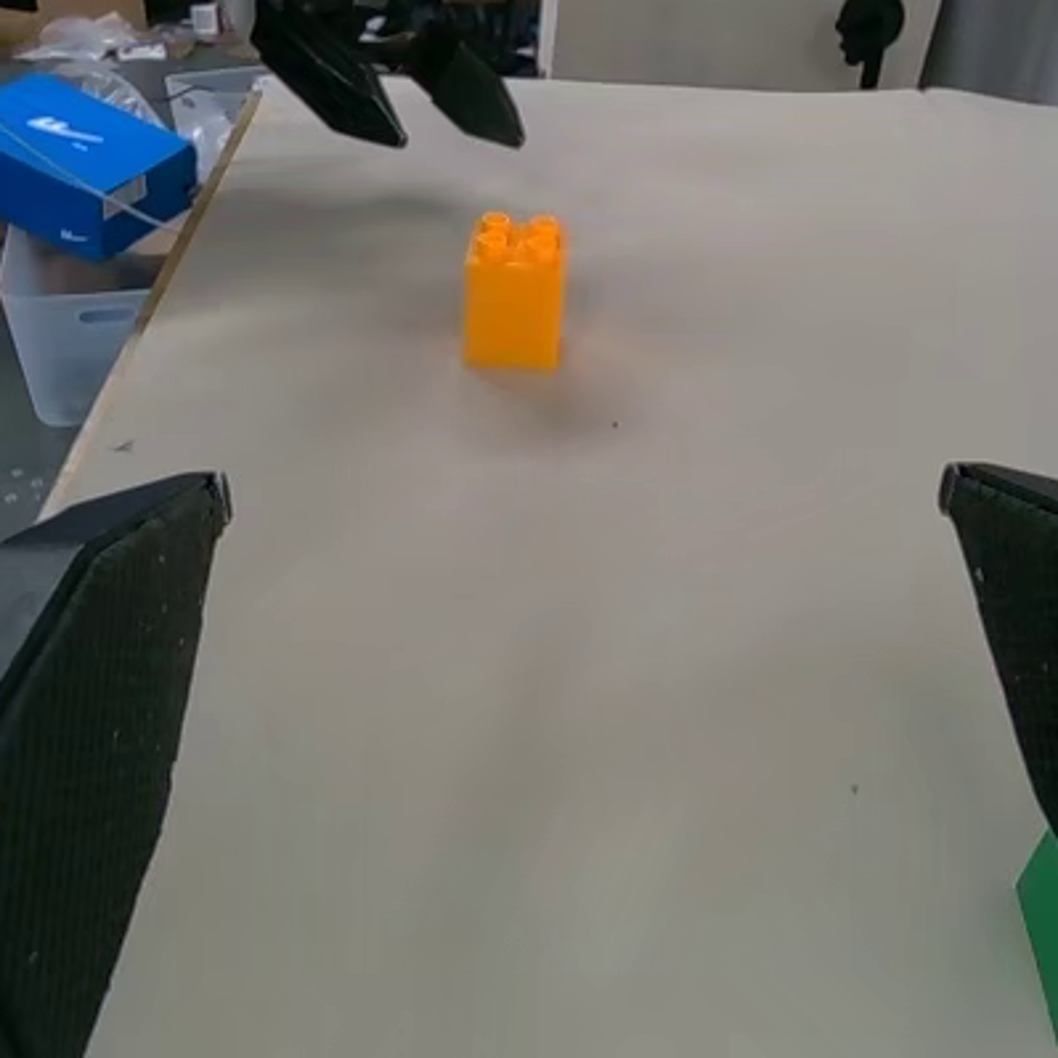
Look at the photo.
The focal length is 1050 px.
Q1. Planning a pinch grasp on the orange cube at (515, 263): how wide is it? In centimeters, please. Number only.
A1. 3.0

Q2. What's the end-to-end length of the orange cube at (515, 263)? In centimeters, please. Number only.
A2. 4.5

